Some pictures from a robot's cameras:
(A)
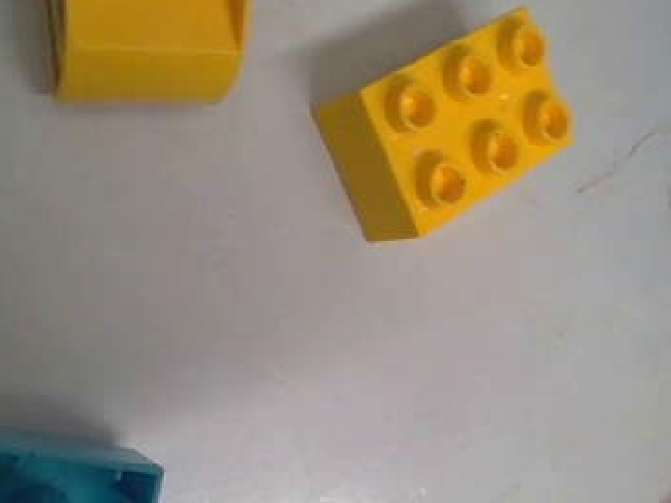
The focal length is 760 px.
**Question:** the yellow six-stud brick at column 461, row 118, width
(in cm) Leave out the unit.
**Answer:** 3.1

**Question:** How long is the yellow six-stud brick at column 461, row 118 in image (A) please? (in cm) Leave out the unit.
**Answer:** 5.1

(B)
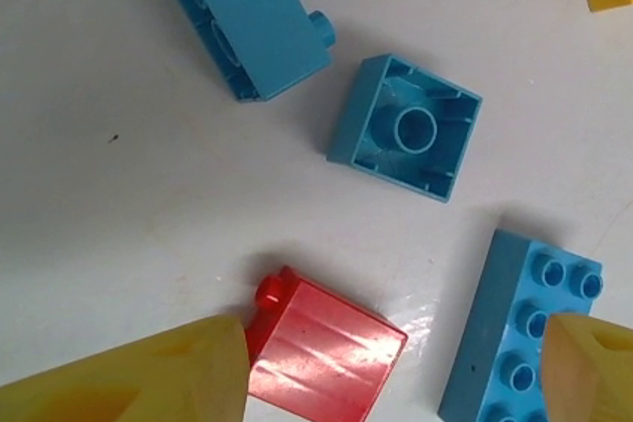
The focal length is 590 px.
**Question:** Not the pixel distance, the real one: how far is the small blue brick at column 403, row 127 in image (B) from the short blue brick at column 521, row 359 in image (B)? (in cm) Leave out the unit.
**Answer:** 7.9

